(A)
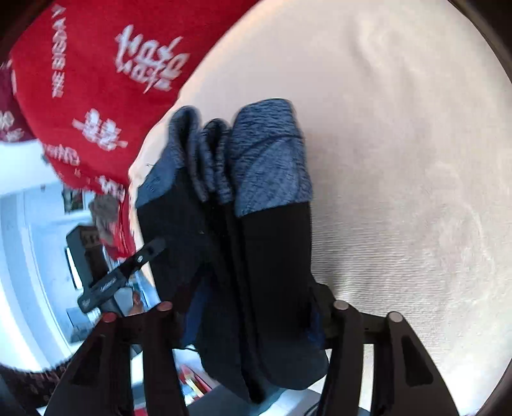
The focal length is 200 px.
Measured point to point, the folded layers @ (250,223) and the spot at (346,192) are sixty-six millimetres apart.
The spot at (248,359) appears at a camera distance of ninety-five millimetres.
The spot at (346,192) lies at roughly one hundred thirteen millimetres from the camera.
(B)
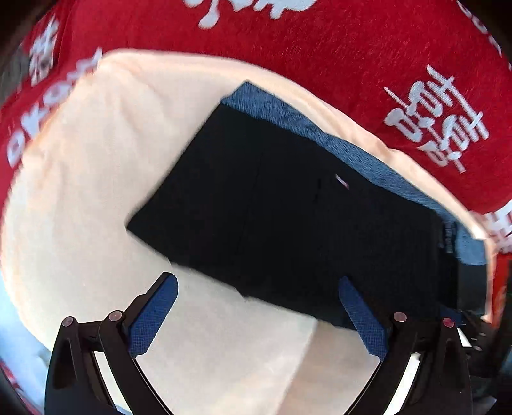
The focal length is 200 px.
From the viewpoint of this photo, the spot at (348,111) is two hundred forty-seven millimetres away.
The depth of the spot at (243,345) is one hundred forty-eight millimetres.
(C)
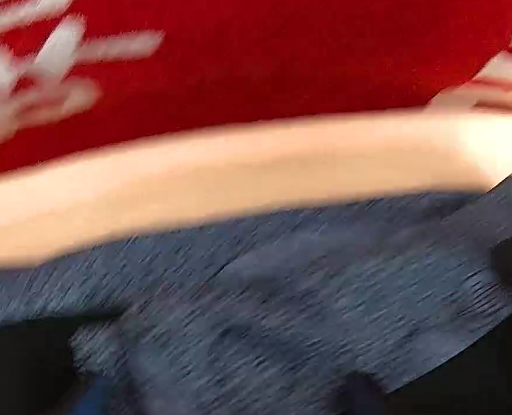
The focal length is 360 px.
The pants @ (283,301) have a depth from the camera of one hundred thirty millimetres.
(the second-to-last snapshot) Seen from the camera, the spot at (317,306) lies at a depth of one hundred fifty-nine millimetres.
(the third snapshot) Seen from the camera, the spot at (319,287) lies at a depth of one hundred thirty-four millimetres.
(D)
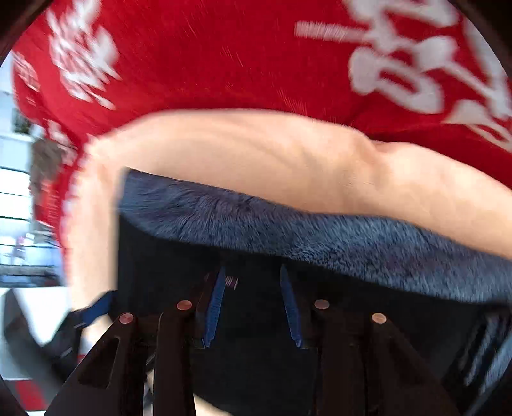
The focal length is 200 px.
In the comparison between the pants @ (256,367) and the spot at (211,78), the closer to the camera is the pants @ (256,367).
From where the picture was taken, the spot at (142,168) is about two hundred three millimetres away.
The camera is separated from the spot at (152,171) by one hundred ninety-four millimetres.
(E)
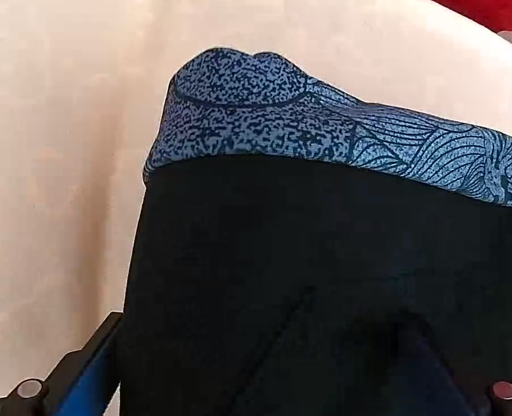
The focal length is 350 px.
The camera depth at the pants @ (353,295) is ninety-two millimetres.
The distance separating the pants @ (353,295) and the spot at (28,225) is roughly one hundred fifty-two millimetres.
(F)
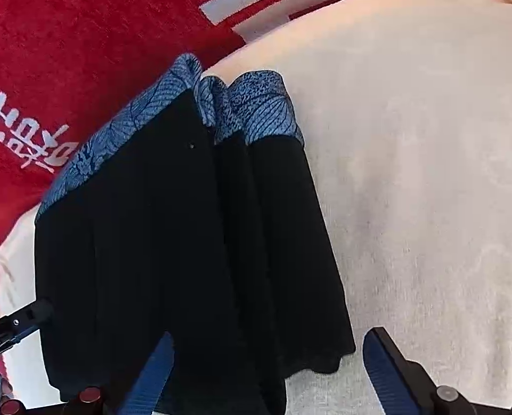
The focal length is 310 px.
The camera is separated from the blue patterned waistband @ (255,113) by one hundred sixty-two millimetres.
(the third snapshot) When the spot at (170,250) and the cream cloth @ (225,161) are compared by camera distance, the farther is the cream cloth @ (225,161).
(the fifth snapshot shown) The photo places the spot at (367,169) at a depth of ninety-six millimetres.
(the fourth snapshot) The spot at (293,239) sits one hundred ten millimetres from the camera.
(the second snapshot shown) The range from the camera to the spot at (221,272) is one hundred fifty-four millimetres.
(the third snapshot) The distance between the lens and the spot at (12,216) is one hundred seventy-six millimetres.
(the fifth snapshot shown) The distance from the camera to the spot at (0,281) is one hundred thirty-five millimetres.
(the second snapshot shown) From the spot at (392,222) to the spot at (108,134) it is three hundred fifty millimetres.
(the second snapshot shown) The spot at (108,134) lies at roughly one hundred sixty-seven millimetres from the camera.
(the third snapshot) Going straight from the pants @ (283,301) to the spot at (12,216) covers one hundred sixty-one millimetres.
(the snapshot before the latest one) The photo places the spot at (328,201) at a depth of ninety-two millimetres.
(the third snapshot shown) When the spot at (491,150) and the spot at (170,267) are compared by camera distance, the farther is the spot at (491,150).
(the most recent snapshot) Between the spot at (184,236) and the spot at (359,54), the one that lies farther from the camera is the spot at (359,54).
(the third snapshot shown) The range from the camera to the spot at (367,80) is one hundred eighty-eight millimetres.
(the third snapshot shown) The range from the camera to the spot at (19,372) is one hundred twenty-one millimetres.
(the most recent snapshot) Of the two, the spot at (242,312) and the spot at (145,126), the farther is the spot at (145,126).
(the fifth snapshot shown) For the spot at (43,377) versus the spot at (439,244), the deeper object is the spot at (43,377).
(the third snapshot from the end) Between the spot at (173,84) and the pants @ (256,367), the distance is two hundred forty millimetres.
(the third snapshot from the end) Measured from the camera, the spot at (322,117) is one hundred twenty-three millimetres away.
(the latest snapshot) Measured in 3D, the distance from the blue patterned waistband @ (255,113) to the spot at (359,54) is eighty-nine millimetres.
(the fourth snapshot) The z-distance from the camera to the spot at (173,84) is one hundred forty-six millimetres.
